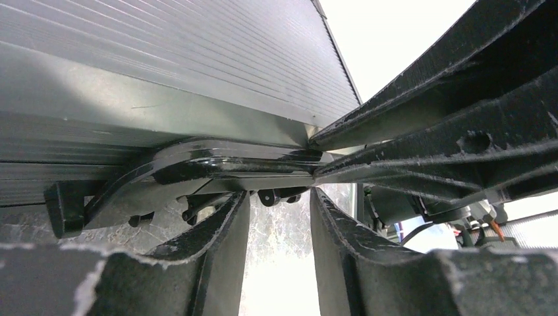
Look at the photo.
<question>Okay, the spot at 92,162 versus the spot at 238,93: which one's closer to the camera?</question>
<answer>the spot at 92,162</answer>
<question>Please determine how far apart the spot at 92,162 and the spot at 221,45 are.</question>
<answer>approximately 7 centimeters</answer>
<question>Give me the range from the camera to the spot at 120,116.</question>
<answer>approximately 9 centimeters</answer>
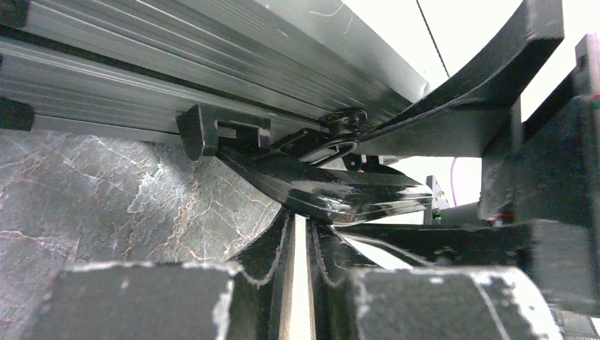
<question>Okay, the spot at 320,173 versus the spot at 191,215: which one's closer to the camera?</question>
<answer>the spot at 320,173</answer>
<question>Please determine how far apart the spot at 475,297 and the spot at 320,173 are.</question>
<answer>approximately 9 centimeters</answer>
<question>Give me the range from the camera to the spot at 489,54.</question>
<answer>approximately 12 centimeters</answer>
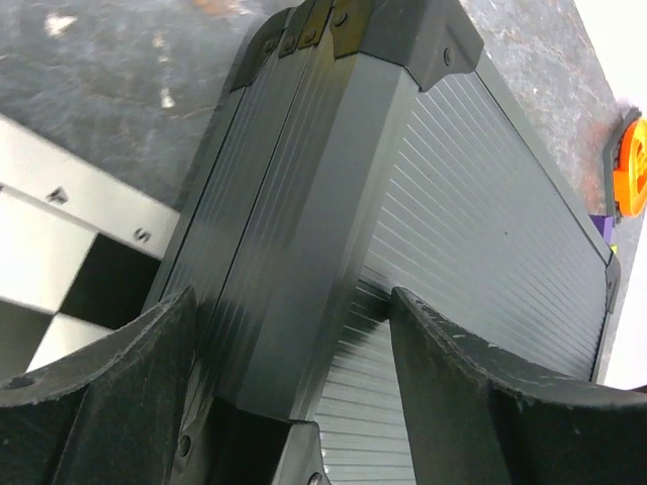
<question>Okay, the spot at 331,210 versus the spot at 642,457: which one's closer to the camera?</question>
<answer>the spot at 642,457</answer>
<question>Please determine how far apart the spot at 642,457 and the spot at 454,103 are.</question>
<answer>approximately 14 centimeters</answer>
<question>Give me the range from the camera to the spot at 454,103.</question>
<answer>approximately 16 centimeters</answer>
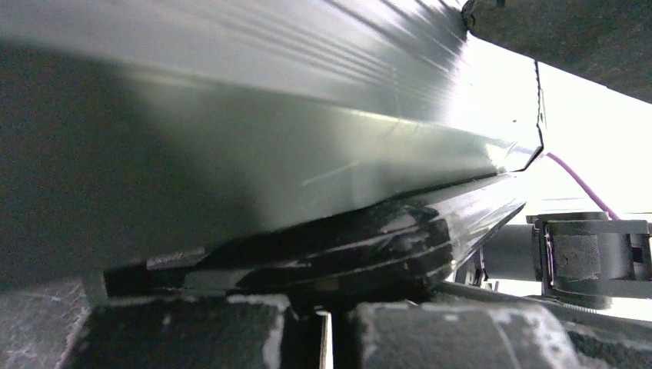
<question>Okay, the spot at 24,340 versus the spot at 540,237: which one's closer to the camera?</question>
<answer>the spot at 24,340</answer>
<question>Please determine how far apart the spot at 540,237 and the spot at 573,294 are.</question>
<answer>approximately 6 centimeters</answer>
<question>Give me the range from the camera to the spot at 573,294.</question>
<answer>approximately 30 centimeters</answer>
